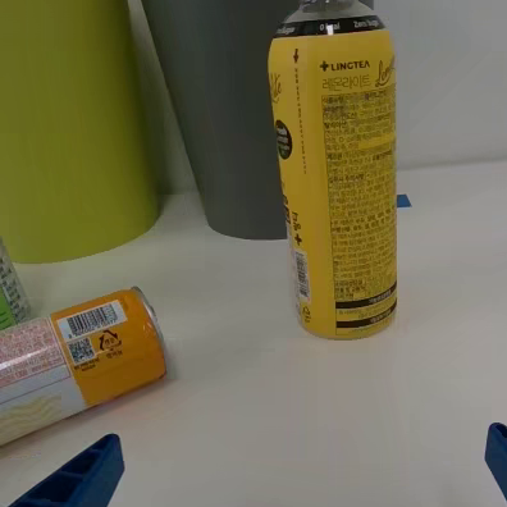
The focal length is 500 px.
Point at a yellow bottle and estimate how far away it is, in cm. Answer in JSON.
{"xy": [336, 132], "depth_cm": 23.5}
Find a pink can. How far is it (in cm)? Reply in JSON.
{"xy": [77, 355], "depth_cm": 23.9}
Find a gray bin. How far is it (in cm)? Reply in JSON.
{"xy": [224, 81], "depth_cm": 36.8}
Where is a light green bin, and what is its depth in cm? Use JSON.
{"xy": [65, 106], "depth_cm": 38.6}
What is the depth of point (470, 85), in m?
0.55
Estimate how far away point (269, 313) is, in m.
0.33
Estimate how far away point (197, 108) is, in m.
0.39
